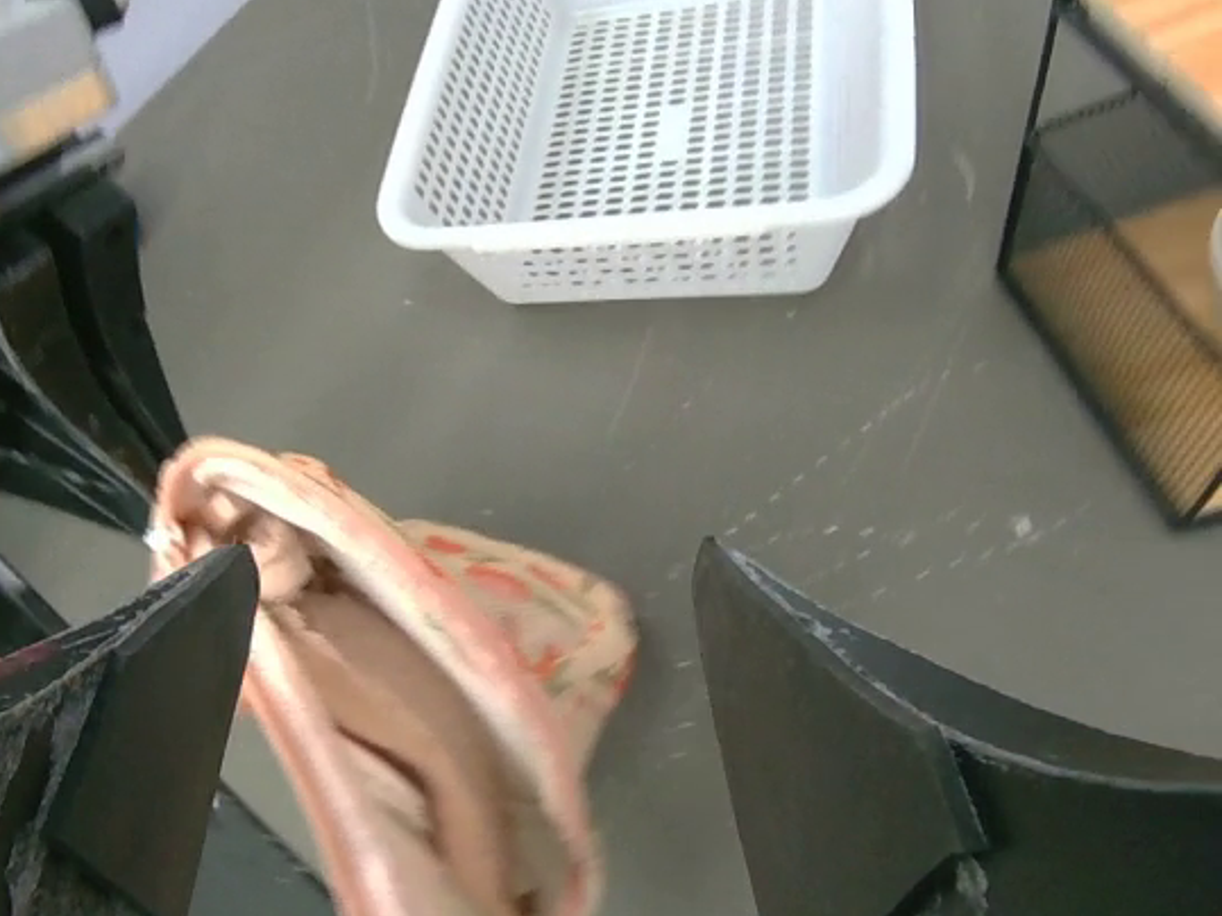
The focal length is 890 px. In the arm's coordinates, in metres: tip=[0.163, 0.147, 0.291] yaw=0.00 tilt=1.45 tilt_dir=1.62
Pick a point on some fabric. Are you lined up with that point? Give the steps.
Fabric: at (454, 708)
Spot straight below the gripper: (692, 830)
Offset right in the picture ≈ -0.030 m
Offset up in the picture ≈ -0.002 m
Picture right, in the arm's axes = (cos(yaw), sin(yaw)) = (cos(0.00), sin(0.00)) = (1.000, 0.000)
Picture up, in the arm's axes = (-sin(yaw), cos(yaw)) = (0.000, 1.000)
Move = offset right · picture right + offset up · picture up = -0.030 · (1.000, 0.000) + (-0.002) · (0.000, 1.000) = (-0.030, -0.002) m
New position = tip + move = (0.163, 0.147) + (-0.030, -0.002) = (0.133, 0.145) m
Length of the move = √((-0.030)² + (-0.002)²) = 0.030 m
Lined up (within 0.02 m)? 0.030 ≥ 0.02, so no
